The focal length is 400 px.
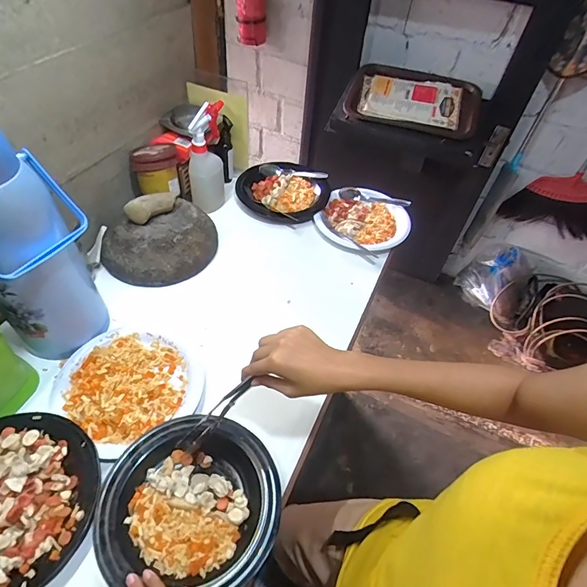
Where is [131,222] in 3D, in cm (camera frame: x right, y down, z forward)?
(-32.3, -14.1, 79.1)

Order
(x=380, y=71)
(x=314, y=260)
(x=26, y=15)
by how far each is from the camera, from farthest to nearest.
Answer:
(x=380, y=71) → (x=314, y=260) → (x=26, y=15)

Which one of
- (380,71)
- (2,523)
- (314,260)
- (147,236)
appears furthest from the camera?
(380,71)

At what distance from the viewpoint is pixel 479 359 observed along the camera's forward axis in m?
1.786

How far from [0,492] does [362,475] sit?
115.3cm

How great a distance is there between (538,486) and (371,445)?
1.283 m

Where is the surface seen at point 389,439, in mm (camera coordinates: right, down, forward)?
(347, 531, 1437)

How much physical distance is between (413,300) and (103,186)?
1.495 meters

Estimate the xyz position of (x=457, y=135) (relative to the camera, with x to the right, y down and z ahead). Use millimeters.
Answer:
(500, -483, 1211)

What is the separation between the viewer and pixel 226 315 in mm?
775

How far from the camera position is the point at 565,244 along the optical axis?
1615 millimetres

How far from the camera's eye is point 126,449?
21.42 inches

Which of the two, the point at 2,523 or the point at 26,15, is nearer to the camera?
the point at 2,523

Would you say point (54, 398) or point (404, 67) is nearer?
point (54, 398)

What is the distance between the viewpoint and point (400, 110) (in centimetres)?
128.7

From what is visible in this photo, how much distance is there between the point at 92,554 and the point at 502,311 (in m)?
1.762

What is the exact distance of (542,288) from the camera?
5.646 feet

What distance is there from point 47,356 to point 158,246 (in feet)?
0.872

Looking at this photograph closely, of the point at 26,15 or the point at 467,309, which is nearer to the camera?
the point at 26,15

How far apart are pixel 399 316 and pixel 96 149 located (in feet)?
4.798

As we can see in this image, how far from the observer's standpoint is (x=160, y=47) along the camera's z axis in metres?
0.778

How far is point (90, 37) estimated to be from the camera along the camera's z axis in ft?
2.120

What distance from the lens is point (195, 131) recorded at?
2.575 ft
